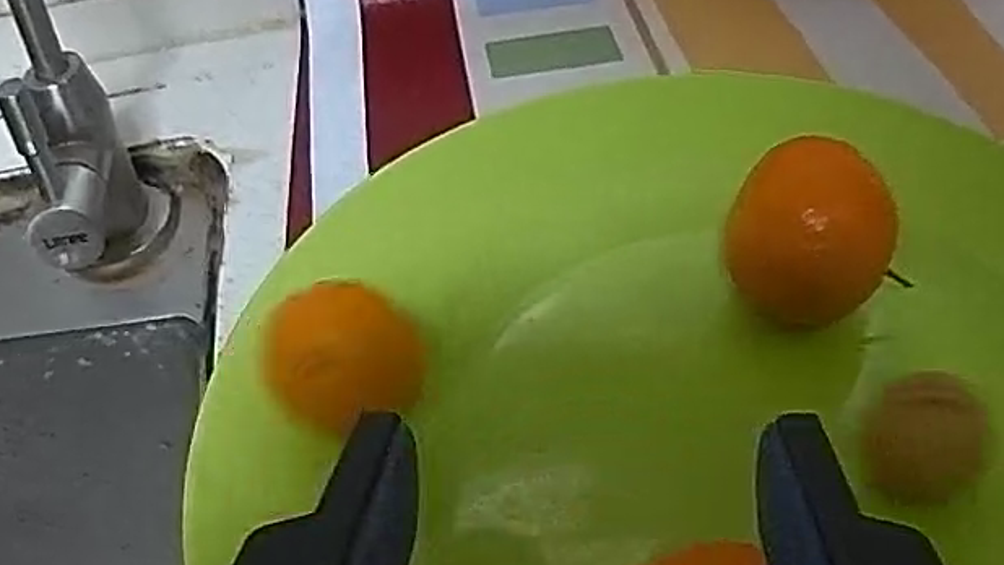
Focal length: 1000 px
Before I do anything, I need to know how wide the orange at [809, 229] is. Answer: My estimate is 40 mm.
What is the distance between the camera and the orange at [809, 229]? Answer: Roughly 205 mm from the viewpoint.
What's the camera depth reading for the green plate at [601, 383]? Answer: Its depth is about 213 mm.
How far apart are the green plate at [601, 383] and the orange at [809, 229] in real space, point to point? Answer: 55 mm
